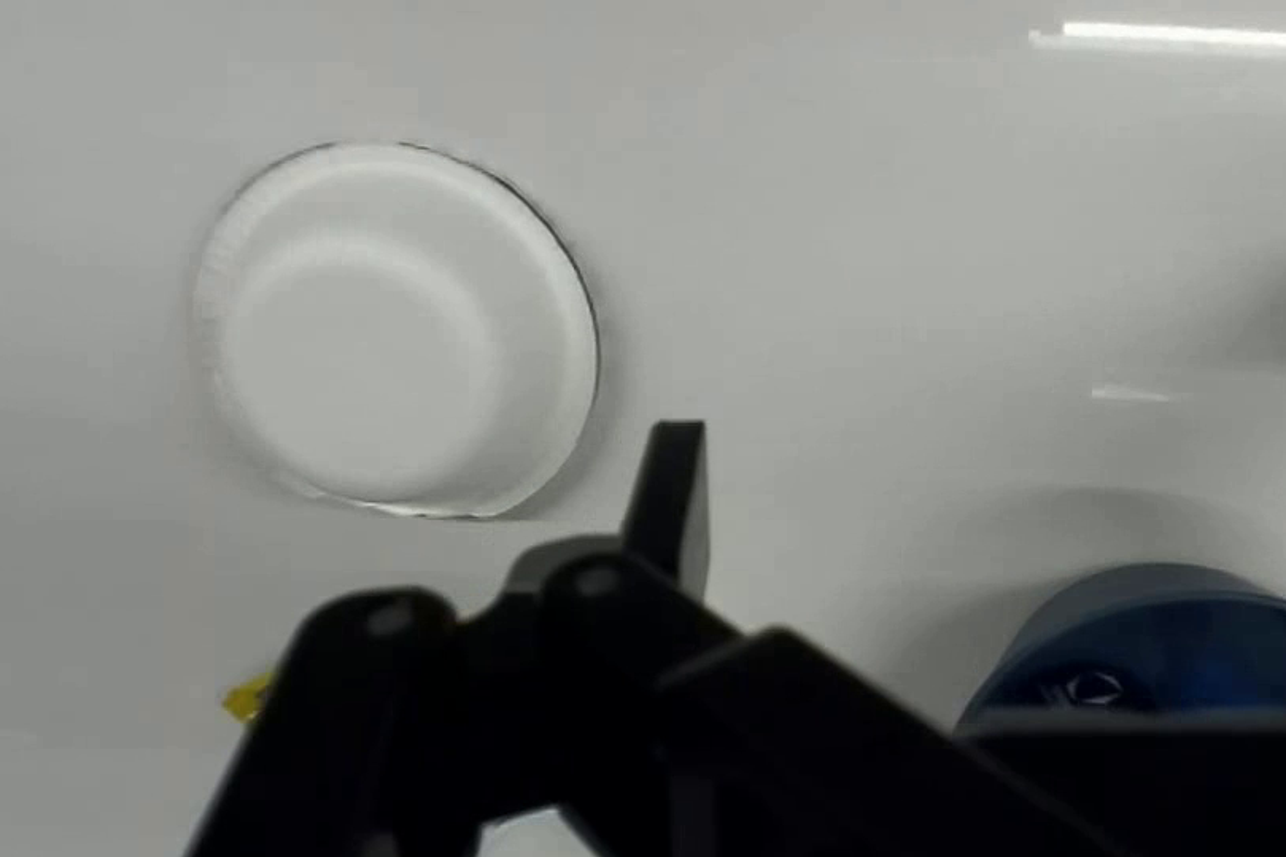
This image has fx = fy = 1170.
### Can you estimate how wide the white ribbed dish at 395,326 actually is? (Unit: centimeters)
15.9 centimeters.

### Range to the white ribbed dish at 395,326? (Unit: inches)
17.2 inches.

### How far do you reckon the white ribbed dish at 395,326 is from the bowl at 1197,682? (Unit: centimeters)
34.0 centimeters.

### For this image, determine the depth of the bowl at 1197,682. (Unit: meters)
0.460 meters.

